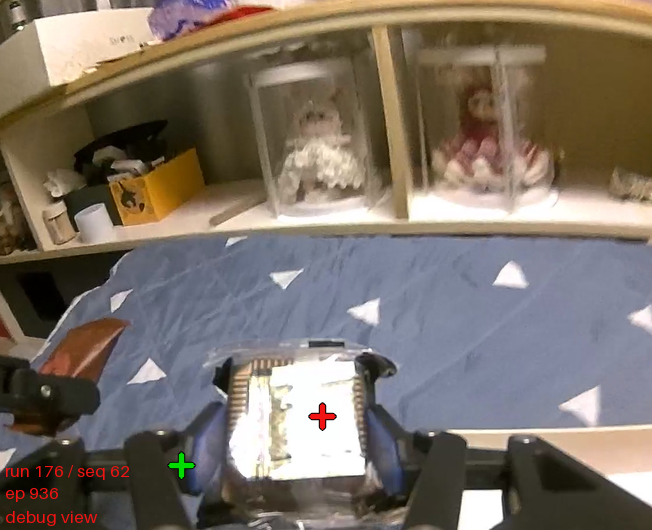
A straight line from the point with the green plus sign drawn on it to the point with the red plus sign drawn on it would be 0.05 m long.
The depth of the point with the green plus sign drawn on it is 0.09 m.
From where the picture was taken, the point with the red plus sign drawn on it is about 0.12 m away.
